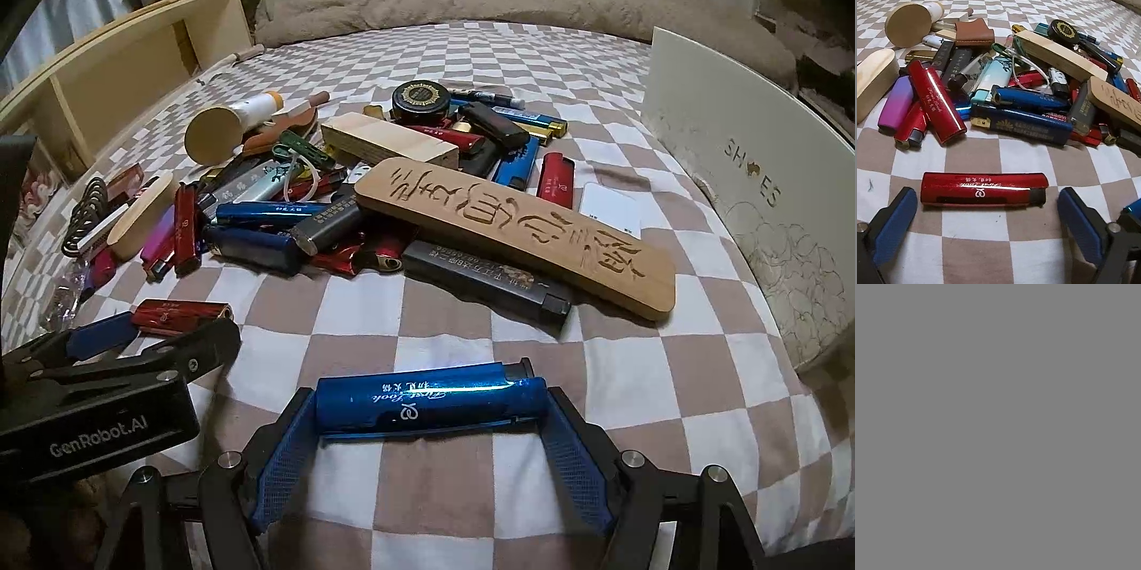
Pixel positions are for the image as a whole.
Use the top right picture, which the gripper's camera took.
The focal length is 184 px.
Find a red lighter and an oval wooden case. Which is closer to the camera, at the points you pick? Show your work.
Red lighter: pixel (984, 189), depth ≈ 10.4 cm
Oval wooden case: pixel (864, 90), depth ≈ 12.8 cm
Compare the depths: 10.4 < 12.8
Answer: red lighter
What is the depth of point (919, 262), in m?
0.082
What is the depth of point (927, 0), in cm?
36.1
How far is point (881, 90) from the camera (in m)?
0.149
